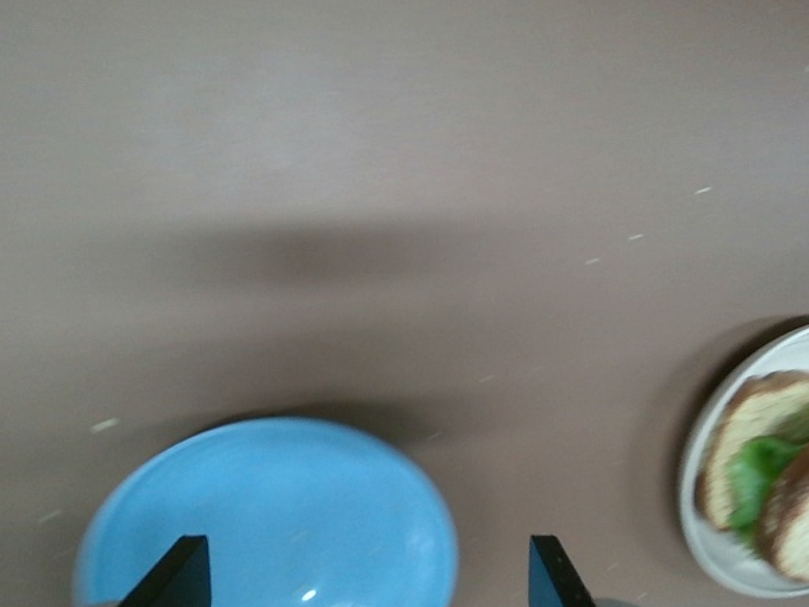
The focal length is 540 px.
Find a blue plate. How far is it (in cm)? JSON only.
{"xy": [327, 530], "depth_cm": 31.8}
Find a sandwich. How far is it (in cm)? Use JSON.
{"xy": [771, 486], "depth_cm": 32.1}
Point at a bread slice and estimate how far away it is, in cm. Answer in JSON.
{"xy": [802, 527], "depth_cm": 31.0}
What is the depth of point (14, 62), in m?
0.24
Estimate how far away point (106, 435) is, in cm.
29.1
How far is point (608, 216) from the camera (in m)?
0.31
